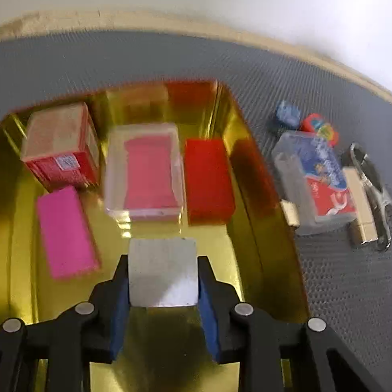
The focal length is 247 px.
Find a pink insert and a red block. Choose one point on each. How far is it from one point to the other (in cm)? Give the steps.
Pink insert: pixel (146, 172), depth ≈ 17.6 cm
Red block: pixel (208, 181), depth ≈ 17.4 cm
Gap across the image ≈ 4.5 cm
Depth gap = 17.6 - 17.4 = 0.2 cm
Straight-line distance = √(gap across the image² + depth gap²) = √(4.5² + 0.2²) = 4.5 cm
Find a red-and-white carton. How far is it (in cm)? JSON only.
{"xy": [62, 147], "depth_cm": 15.2}
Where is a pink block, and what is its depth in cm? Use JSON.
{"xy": [66, 232], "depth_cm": 15.0}
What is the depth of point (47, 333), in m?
0.066
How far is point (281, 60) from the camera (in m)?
0.337
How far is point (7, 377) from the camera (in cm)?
4.2
